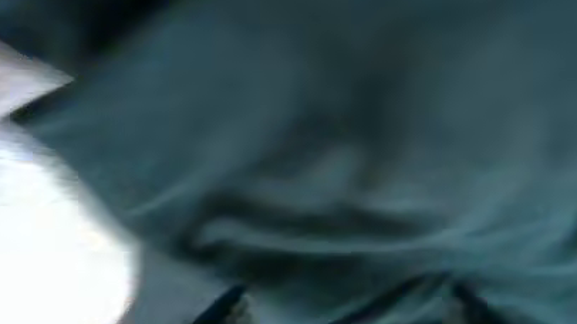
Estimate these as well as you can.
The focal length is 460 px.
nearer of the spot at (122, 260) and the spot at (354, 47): spot at (354, 47)
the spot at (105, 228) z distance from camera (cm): 19
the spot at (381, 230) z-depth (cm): 17
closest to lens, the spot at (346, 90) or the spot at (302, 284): spot at (346, 90)
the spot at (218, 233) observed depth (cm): 18
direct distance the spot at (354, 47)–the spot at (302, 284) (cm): 11
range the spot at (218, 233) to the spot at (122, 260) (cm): 5
